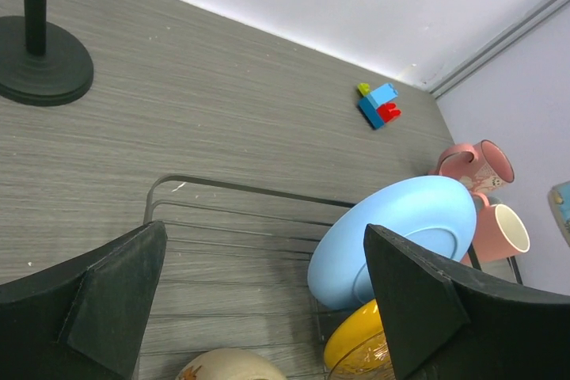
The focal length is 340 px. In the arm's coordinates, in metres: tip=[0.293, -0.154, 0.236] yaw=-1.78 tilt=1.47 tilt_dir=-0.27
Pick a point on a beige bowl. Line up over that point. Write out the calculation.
Beige bowl: pixel (224, 363)
Spot straight below the gripper: (143, 327)
Error right in the image ~ 0.049 m
Error up in the image ~ -0.035 m
Image right, in the arm's axes = (cos(yaw), sin(yaw)) = (cos(-1.78), sin(-1.78)) = (-0.208, -0.978)
Image up, in the arm's axes = (-sin(yaw), cos(yaw)) = (0.978, -0.208)
Move = error right * image right + error up * image up = 0.049 * (-0.208, -0.978) + (-0.035) * (0.978, -0.208) = (-0.044, -0.041) m
Goal = tip + move = (0.293, -0.154) + (-0.044, -0.041) = (0.249, -0.195) m
Length of the move = sqrt((-0.044)**2 + (-0.041)**2) = 0.060 m
Lined up to begin with (within 0.02 m)? 0.060 >= 0.02, so no
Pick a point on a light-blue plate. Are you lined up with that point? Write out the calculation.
Light-blue plate: pixel (422, 207)
Spot straight below the gripper: (143, 327)
Error right in the image ~ 0.190 m
Error up in the image ~ 0.091 m
Image right, in the arm's axes = (cos(yaw), sin(yaw)) = (cos(-1.78), sin(-1.78)) = (-0.208, -0.978)
Image up, in the arm's axes = (-sin(yaw), cos(yaw)) = (0.978, -0.208)
Move = error right * image right + error up * image up = 0.190 * (-0.208, -0.978) + 0.091 * (0.978, -0.208) = (0.049, -0.205) m
Goal = tip + move = (0.293, -0.154) + (0.049, -0.205) = (0.342, -0.359) m
Length of the move = sqrt(0.049**2 + (-0.205)**2) = 0.211 m
Lined up (within 0.02 m)? 0.211 >= 0.02, so no
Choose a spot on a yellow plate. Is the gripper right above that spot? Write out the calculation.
Yellow plate: pixel (362, 326)
Spot straight below the gripper: (143, 327)
Error right in the image ~ 0.173 m
Error up in the image ~ 0.001 m
Image right, in the arm's axes = (cos(yaw), sin(yaw)) = (cos(-1.78), sin(-1.78)) = (-0.208, -0.978)
Image up, in the arm's axes = (-sin(yaw), cos(yaw)) = (0.978, -0.208)
Move = error right * image right + error up * image up = 0.173 * (-0.208, -0.978) + 0.001 * (0.978, -0.208) = (-0.035, -0.169) m
Goal = tip + move = (0.293, -0.154) + (-0.035, -0.169) = (0.258, -0.323) m
Length of the move = sqrt((-0.035)**2 + (-0.169)**2) = 0.173 m
Lined up (within 0.02 m)? 0.173 >= 0.02, so no
